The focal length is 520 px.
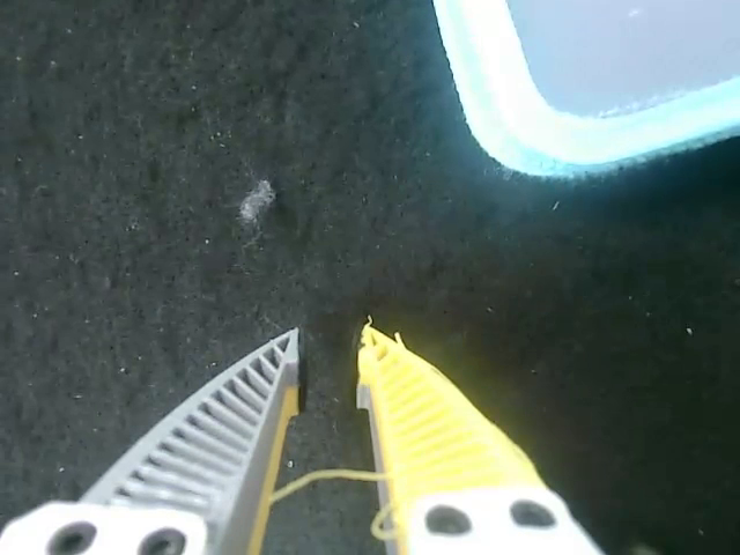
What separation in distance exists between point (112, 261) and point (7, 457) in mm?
68

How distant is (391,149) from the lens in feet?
0.478

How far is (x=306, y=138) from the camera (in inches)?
5.94

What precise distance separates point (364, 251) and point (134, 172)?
0.077 metres

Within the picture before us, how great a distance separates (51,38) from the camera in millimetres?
172

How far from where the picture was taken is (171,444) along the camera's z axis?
0.294ft

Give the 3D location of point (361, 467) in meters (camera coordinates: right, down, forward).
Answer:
(-0.002, 0.051, 0.140)

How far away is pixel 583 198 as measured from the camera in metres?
0.136

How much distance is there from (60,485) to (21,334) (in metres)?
0.047

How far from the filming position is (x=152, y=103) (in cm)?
16.2

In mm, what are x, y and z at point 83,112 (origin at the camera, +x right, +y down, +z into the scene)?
(-91, -52, 167)

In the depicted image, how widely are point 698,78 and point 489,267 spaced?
2.91 inches

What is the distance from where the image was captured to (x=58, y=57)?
17.1cm

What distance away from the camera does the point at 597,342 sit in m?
0.132

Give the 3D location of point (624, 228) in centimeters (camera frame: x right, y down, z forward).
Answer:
(6.5, -1.2, 13.4)

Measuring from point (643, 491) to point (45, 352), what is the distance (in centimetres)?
17.1

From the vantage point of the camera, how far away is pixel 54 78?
17.0 centimetres

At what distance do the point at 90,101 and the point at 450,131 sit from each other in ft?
0.376
